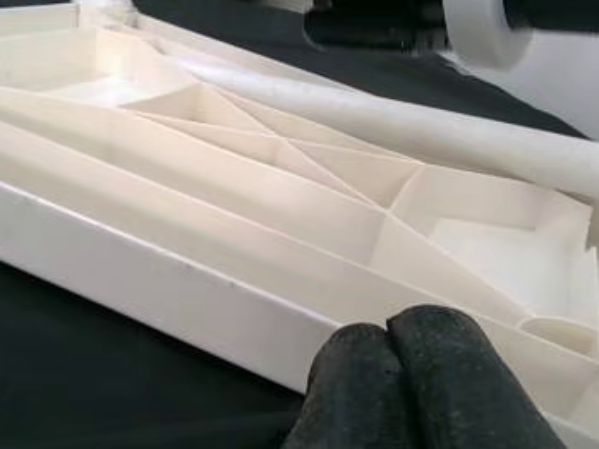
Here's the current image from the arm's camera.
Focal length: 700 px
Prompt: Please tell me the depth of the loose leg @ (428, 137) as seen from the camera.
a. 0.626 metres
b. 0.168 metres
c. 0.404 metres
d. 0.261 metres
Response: c

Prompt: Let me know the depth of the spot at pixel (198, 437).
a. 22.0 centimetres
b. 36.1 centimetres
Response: a

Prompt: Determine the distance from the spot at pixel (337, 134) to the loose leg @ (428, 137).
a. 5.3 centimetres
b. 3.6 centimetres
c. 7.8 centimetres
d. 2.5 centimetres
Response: a

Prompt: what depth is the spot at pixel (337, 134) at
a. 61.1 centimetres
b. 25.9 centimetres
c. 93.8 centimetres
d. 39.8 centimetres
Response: d

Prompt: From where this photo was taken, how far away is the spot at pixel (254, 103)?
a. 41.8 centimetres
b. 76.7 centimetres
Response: a

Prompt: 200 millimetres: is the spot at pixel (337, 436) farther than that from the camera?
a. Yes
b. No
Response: b

